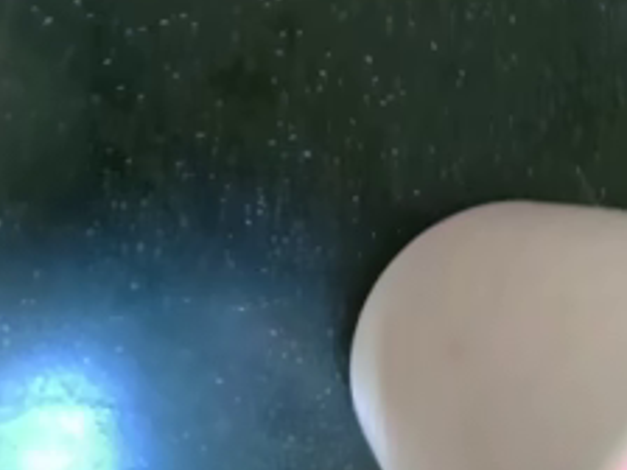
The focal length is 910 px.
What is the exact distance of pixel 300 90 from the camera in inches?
6.59

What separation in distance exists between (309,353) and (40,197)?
0.059 meters

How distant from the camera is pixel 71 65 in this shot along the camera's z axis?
152 mm

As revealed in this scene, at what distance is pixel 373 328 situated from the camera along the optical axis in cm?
16.1

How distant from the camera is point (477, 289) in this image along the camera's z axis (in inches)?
5.17

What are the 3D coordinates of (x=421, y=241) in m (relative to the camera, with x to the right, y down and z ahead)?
(0.019, 0.001, 0.168)

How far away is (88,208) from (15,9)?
0.114 feet

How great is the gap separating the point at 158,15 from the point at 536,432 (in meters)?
0.096

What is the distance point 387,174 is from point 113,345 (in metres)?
0.061

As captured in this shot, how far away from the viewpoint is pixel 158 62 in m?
0.157

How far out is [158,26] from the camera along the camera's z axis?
156 millimetres

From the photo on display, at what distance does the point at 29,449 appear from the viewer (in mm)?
159

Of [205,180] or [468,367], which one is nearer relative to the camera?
[468,367]

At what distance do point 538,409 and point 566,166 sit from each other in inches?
3.88

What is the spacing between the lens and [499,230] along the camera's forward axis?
14.7cm

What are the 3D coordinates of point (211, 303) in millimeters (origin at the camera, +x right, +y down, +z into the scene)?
(-19, 13, 167)

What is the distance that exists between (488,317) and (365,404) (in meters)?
0.048

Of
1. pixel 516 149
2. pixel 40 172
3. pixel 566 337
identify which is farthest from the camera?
pixel 516 149

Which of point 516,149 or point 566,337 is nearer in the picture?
point 566,337

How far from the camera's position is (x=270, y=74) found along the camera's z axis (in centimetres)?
16.5

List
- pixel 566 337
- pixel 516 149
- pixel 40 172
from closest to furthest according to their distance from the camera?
pixel 566 337, pixel 40 172, pixel 516 149

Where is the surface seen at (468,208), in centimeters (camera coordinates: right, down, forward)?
(3.0, -0.5, 18.3)

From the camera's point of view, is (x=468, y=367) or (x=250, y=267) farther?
(x=250, y=267)
